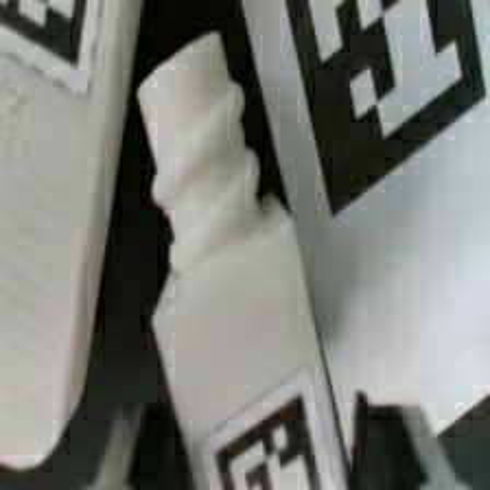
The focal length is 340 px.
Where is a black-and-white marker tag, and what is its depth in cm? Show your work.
Position in the image: (278, 442)
Edge pixels: (205, 450), (321, 430)
Apparent size = √((321 - 205)² + (450 - 430)²) = 118 px
Actual size ≈ 2.5 cm
Distance from the camera = focal length × actual size / apparent size = 340 × 2.5 / 118 = 7.2 cm
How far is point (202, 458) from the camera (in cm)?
6.9
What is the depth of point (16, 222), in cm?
7.1
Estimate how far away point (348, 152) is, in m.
0.095
